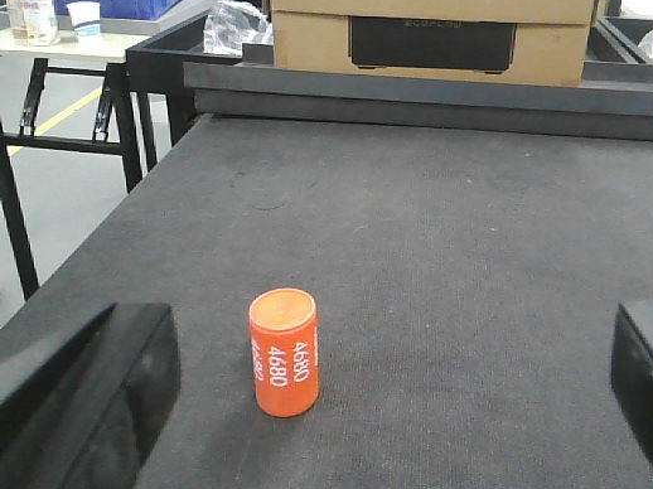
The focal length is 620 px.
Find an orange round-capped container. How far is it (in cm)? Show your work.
Position in the image: (284, 311)
Opposite edges: (280, 289), (291, 416)
Size in pixels = √((291 - 280)² + (416 - 289)²) = 127 px
Real size ≈ 9.0 cm
Depth = focal length × real size / size in pixels = 620 × 9.0 / 127 = 43.9 cm
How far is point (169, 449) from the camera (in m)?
0.42
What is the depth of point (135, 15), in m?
1.54
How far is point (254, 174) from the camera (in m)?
0.80
